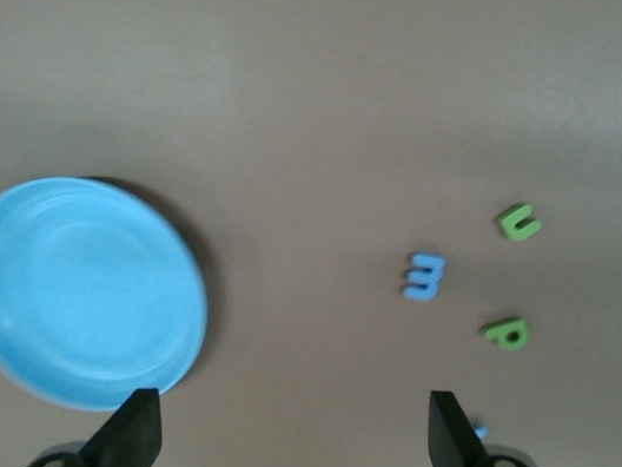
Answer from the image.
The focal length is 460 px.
Depth-wise, along the approach, the blue plate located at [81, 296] lies in front of the fingers by 9 in.
To grasp the blue plate, the jaws have to slide left.
